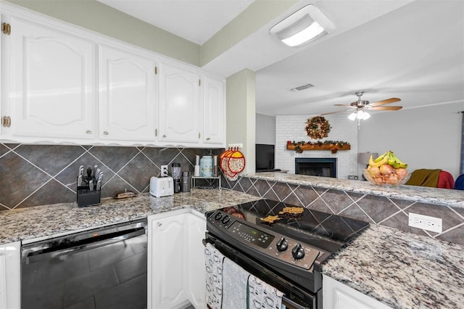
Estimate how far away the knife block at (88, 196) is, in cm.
148.0
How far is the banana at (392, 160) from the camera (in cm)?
124.0
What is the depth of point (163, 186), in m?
1.851
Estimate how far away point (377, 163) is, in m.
1.279
